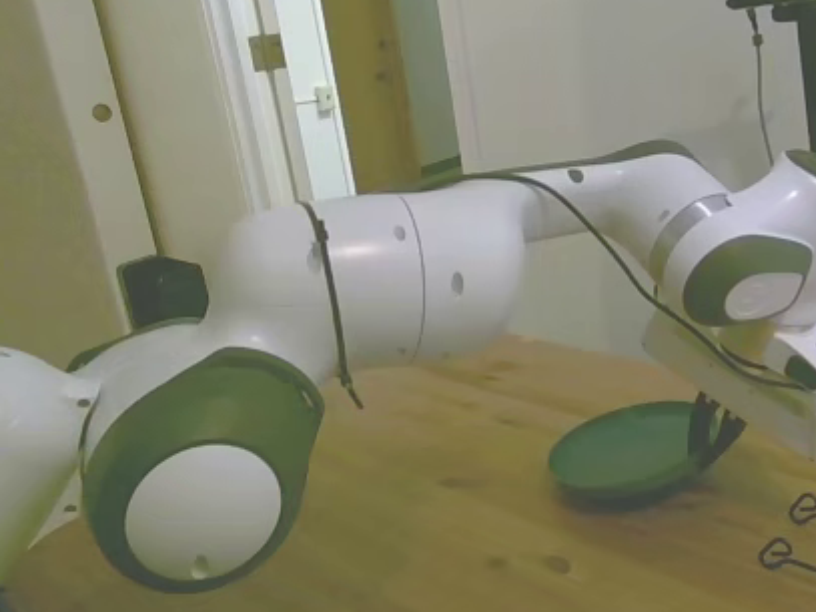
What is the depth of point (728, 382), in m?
0.724
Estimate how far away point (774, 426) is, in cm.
70.2
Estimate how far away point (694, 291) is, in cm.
57.7
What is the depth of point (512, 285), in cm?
48.0
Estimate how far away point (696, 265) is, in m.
0.572
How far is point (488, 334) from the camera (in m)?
0.482
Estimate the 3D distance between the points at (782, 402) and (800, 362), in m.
0.061
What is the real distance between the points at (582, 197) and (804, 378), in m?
0.239
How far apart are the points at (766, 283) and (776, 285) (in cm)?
1.0
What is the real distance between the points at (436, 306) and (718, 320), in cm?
24.1
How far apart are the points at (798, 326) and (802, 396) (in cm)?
6.2
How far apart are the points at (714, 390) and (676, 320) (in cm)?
7.3
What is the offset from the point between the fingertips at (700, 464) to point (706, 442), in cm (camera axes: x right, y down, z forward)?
0.2, -2.7, -1.7
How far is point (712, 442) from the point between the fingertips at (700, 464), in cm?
4.5
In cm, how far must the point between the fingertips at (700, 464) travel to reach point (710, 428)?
5.5
